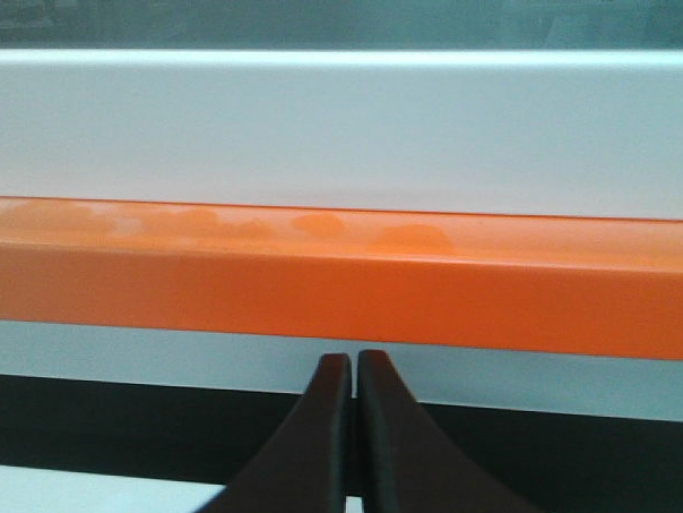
Q1. distance left right from fingers to the orange bar?
[A] right 0.054 m
[B] left 0.054 m
A1. [A]

Q2. My hand camera: how far up or down to the orange bar from my aim?
[A] up 0.024 m
[B] down 0.024 m
A2. [A]

Q3. please estimate depth for the orange bar
[A] 0.114 m
[B] 0.175 m
A3. [A]

